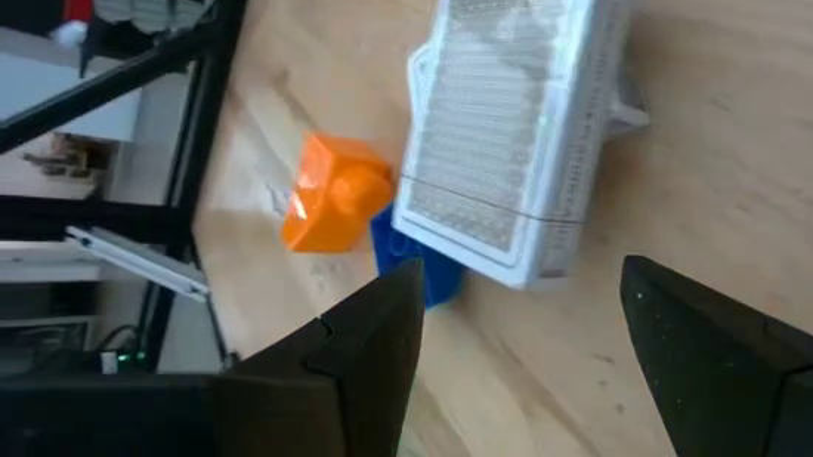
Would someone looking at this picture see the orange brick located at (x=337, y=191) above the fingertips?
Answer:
yes
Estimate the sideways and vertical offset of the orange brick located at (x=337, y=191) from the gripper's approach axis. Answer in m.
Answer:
left 0.075; down 0.022
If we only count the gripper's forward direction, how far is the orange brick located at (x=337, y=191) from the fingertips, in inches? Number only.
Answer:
4.5
